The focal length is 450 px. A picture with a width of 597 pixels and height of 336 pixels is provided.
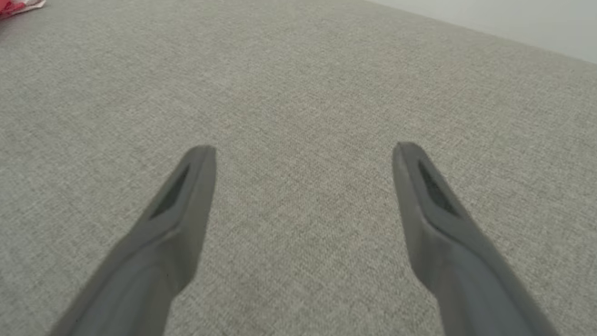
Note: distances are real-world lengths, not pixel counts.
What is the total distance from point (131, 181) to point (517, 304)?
16.0 cm

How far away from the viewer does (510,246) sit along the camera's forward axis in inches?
6.02

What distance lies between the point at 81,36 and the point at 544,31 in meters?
0.411

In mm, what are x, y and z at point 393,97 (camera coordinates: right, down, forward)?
(50, -37, 229)

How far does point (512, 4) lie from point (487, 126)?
291 millimetres

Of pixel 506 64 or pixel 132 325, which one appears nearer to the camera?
pixel 132 325

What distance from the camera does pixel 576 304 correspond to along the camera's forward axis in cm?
13.5

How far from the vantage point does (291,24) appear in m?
0.314

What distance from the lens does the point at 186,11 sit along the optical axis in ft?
1.108

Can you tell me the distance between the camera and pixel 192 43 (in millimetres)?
288

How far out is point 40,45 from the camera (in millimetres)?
298

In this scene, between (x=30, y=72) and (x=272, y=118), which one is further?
(x=30, y=72)

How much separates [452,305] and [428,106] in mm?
160

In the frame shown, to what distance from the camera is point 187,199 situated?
3.69 inches

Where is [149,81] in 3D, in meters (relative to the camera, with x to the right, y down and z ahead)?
(-0.083, -0.049, 0.251)

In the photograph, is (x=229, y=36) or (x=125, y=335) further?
(x=229, y=36)

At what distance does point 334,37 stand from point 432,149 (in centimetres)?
13.2

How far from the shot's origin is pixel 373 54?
272 millimetres

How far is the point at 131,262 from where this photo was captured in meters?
0.079

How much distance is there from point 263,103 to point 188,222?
5.67 inches

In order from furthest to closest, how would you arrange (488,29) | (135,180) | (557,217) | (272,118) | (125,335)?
(488,29)
(272,118)
(135,180)
(557,217)
(125,335)

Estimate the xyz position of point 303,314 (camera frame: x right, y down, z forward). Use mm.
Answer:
(2, 45, 140)

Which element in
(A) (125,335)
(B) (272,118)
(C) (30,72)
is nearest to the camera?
(A) (125,335)
